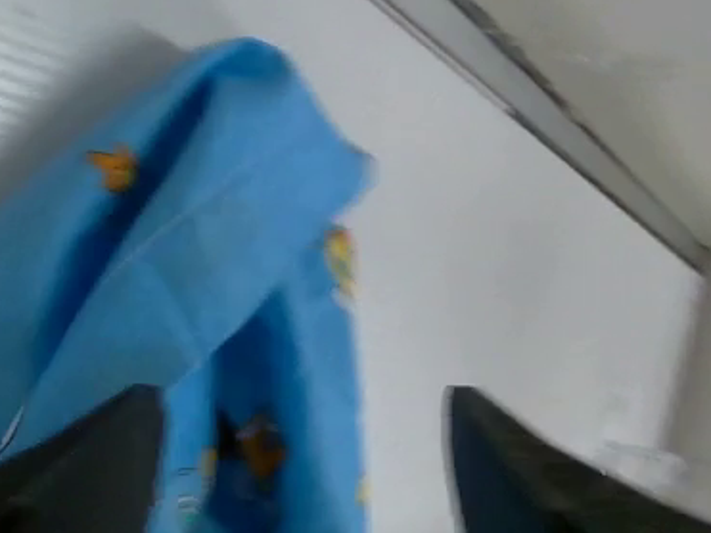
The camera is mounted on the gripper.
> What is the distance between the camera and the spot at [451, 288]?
0.368 m
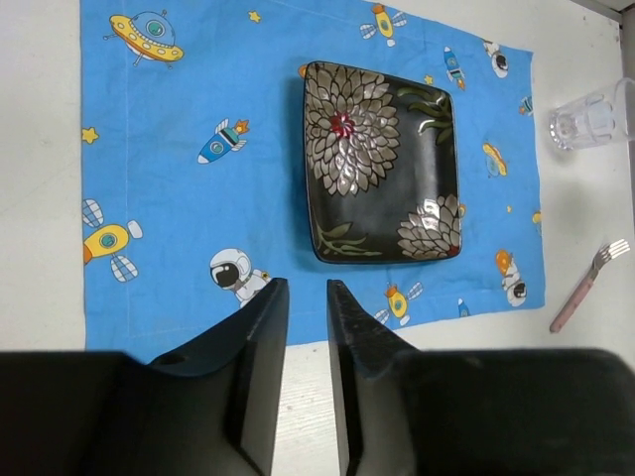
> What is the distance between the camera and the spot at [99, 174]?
0.291 m
